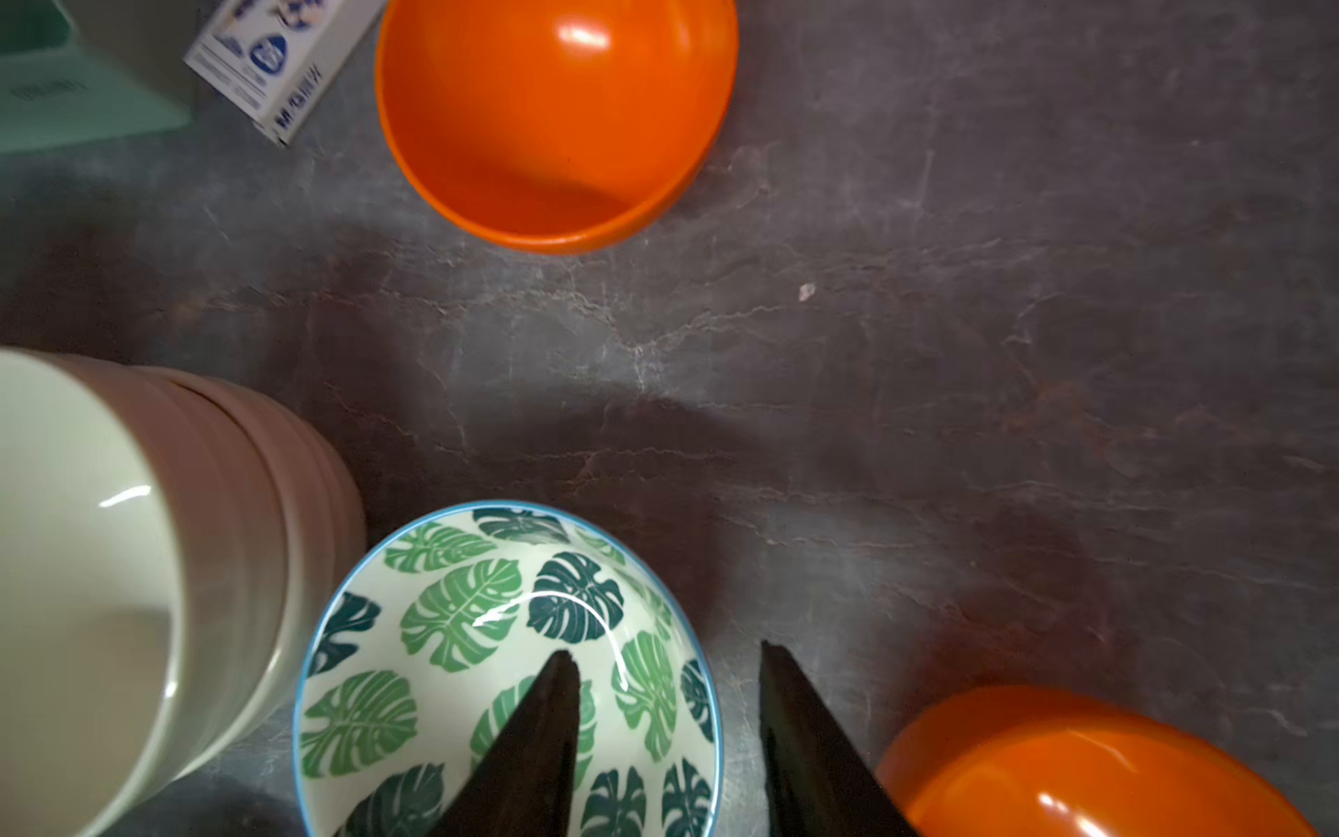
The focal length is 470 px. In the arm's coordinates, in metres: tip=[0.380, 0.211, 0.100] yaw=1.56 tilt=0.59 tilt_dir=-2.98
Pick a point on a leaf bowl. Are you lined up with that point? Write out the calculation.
Leaf bowl: at (499, 582)
Going straight down, the gripper lands at: (677, 627)
Gap right in the picture: about -0.069 m
Gap up in the picture: about 0.000 m
Picture right, in the arm's axes = (cos(yaw), sin(yaw)) = (cos(1.56), sin(1.56)) = (0.011, 1.000)
Picture up, in the arm's axes = (-sin(yaw), cos(yaw)) = (-1.000, 0.011)
Move = gap right * picture right + gap up * picture up = -0.069 * (0.011, 1.000) + 0.000 * (-1.000, 0.011) = (-0.001, -0.069) m
New position = tip + move = (0.380, 0.211) + (-0.001, -0.069) = (0.379, 0.142) m
Distance to move = sqrt((-0.001)^2 + (-0.069)^2) = 0.069 m
Lined up (within 0.02 m)? 0.069 >= 0.02, so no
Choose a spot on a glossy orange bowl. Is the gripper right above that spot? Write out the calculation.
Glossy orange bowl: at (1127, 777)
Going straight down, the gripper lands at: (677, 627)
Gap right in the picture: about 0.119 m
Gap up in the picture: about -0.036 m
Picture right, in the arm's axes = (cos(yaw), sin(yaw)) = (cos(1.56), sin(1.56)) = (0.011, 1.000)
Picture up, in the arm's axes = (-sin(yaw), cos(yaw)) = (-1.000, 0.011)
Move = gap right * picture right + gap up * picture up = 0.119 * (0.011, 1.000) + (-0.036) * (-1.000, 0.011) = (0.037, 0.119) m
New position = tip + move = (0.380, 0.211) + (0.037, 0.119) = (0.417, 0.330) m
Distance to move = sqrt(0.037^2 + 0.119^2) = 0.125 m
Lined up (within 0.02 m)? 0.125 >= 0.02, so no
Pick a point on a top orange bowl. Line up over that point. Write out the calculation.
Top orange bowl: at (551, 106)
Going straight down, the gripper lands at: (677, 627)
Gap right in the picture: about -0.053 m
Gap up in the picture: about 0.172 m
Picture right, in the arm's axes = (cos(yaw), sin(yaw)) = (cos(1.56), sin(1.56)) = (0.011, 1.000)
Picture up, in the arm's axes = (-sin(yaw), cos(yaw)) = (-1.000, 0.011)
Move = gap right * picture right + gap up * picture up = -0.053 * (0.011, 1.000) + 0.172 * (-1.000, 0.011) = (-0.173, -0.051) m
New position = tip + move = (0.380, 0.211) + (-0.173, -0.051) = (0.207, 0.160) m
Distance to move = sqrt((-0.173)^2 + (-0.051)^2) = 0.180 m
Lined up already (within 0.02 m)? 0.180 >= 0.02, so no
